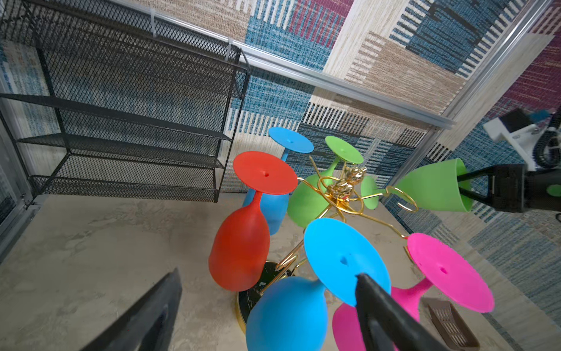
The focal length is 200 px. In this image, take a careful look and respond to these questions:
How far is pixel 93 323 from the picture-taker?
11.88 inches

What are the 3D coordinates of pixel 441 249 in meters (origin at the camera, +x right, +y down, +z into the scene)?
(0.175, 0.075, 0.234)

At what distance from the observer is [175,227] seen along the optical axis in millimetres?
473

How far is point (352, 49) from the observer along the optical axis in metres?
0.511

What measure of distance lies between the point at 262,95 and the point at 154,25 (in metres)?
0.258

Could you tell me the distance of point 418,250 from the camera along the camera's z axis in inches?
8.61

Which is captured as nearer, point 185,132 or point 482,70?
point 185,132

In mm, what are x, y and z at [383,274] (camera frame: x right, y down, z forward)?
(83, 75, 172)

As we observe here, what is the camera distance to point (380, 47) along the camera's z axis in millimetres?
533

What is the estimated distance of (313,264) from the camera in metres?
0.153

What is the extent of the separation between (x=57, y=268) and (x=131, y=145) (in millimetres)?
244

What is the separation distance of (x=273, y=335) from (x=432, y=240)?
7.84 inches

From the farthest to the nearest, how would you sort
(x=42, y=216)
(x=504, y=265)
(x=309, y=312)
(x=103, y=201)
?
1. (x=504, y=265)
2. (x=103, y=201)
3. (x=42, y=216)
4. (x=309, y=312)

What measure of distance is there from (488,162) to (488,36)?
0.355 metres

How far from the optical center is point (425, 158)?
2.789 ft

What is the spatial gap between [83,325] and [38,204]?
0.305 m

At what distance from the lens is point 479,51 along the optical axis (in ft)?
2.142

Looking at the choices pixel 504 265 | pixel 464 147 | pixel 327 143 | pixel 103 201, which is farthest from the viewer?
pixel 464 147

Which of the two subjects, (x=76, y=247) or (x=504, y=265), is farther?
(x=504, y=265)

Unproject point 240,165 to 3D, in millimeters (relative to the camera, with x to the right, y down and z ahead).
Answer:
(-46, -11, 220)

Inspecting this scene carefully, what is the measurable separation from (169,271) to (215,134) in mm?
286

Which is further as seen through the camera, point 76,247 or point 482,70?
point 482,70

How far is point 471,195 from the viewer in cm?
36.7
